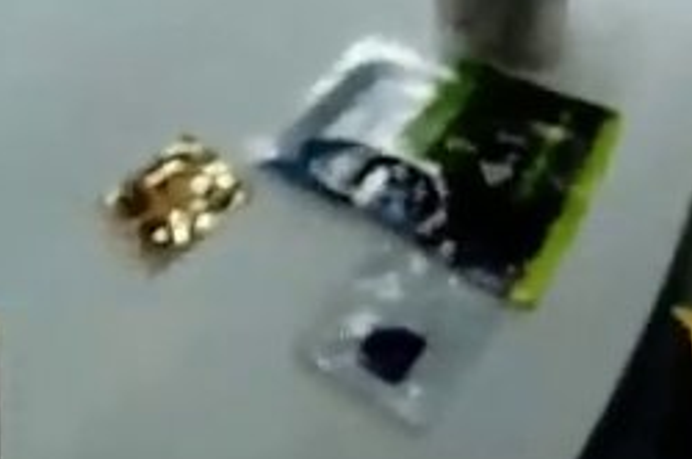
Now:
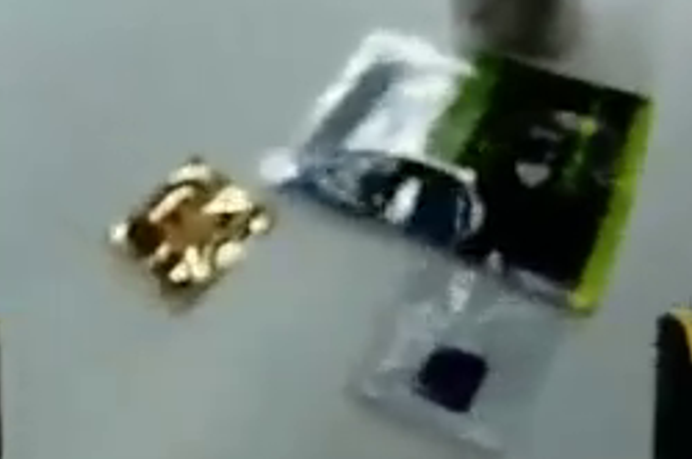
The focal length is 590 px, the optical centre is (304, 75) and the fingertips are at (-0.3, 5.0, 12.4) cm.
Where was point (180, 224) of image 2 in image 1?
[167, 193]
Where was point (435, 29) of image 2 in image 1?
[418, 33]
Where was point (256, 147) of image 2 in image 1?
[244, 130]
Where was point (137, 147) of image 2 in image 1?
[136, 124]
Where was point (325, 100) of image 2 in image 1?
[312, 92]
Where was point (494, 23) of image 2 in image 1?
[476, 31]
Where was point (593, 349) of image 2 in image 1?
[531, 340]
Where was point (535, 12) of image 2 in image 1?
[515, 23]
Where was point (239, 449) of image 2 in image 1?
[194, 400]
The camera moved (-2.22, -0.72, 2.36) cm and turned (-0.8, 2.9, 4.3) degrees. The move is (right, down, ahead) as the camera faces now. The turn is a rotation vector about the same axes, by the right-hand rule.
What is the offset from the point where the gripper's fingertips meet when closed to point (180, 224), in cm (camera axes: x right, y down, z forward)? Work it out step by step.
Same point in image 1: (167, 193)
Lens distortion: small
Corrected for the turn = (167, 193) rotated by (0.8, -2.9, -4.3) degrees = (145, 197)
Disparity in x = 145 - 180 = -35 px
Pixels from centre = 145 - 304 = -159 px
Depth = (focal length * move right - pixels from centre * move ahead) / disparity = (590 * (-2.22) - (-159) * 2.36) / (-35) = (-1309.8 - (-375.24)) / (-35) = -934.56 / (-35) = 26.7 cm
Right of the camera ≈ -5.8 cm
Down from the camera ≈ 7.0 cm
Offset = (right, down, depth) - fingertips = (-5.8, 7.0, 26.7) - (-0.3, 5.0, 12.4) = (-5.5, 2.0, 14.3) cm
If I closed now, would that point be between the fingertips? no
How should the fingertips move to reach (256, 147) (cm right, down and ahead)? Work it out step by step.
Same point in image 1: (244, 130)
Lens distortion: small
Corrected for the turn = (244, 130) rotated by (0.8, -2.9, -4.3) degrees = (218, 128)
Disparity in x = 218 - 256 = -38 px
Pixels from centre = 218 - 304 = -86 px
Depth = (focal length * move right - pixels from centre * move ahead) / disparity = (590 * (-2.22) - (-86) * 2.36) / (-38) = (-1309.8 - (-202.96)) / (-38) = -1106.84 / (-38) = 29.1 cm
Right of the camera = (x - centre x) * depth / focal length = (256 - 304) * 29.1 / 590 = -2.4 cm
Down from the camera = (y - centre y) * depth / focal length = (147 - 75) * 29.1 / 590 = 3.6 cm
Offset = (right, down, depth) - fingertips = (-2.4, 3.6, 29.1) - (-0.3, 5.0, 12.4) = (-2.1, -1.4, 16.7) cm
If I closed now, would that point be between the fingertips? no
